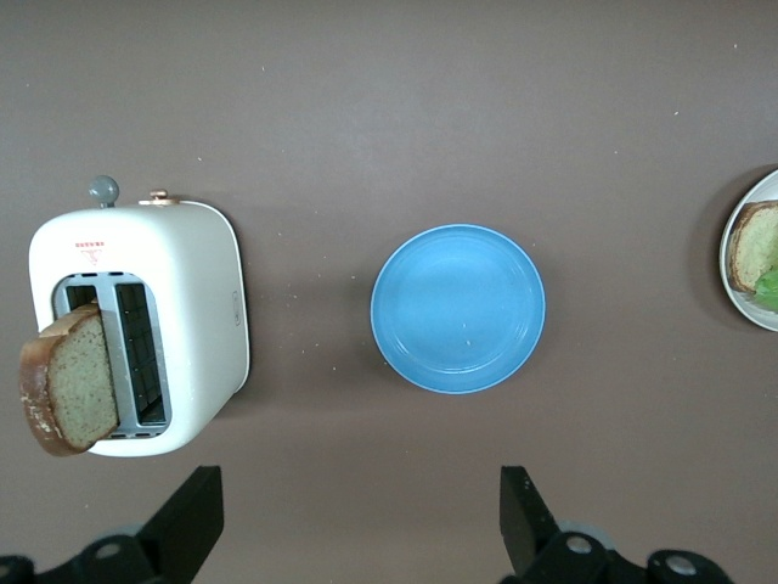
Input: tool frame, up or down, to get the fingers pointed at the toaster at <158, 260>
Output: up
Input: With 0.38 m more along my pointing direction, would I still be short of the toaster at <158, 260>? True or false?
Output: false
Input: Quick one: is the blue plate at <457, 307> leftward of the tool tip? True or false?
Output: false
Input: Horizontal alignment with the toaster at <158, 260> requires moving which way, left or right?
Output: left
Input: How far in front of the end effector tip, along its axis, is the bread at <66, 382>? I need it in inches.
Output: 7.5 in
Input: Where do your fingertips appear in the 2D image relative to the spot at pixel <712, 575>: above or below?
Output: above
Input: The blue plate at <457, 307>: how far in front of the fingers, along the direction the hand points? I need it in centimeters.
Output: 39.0 cm
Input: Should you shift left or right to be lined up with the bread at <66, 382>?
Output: left
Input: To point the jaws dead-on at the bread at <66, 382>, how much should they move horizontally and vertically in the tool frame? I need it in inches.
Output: left: 9.4 in, down: 0.8 in
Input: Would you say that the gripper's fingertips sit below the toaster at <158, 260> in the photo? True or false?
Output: true
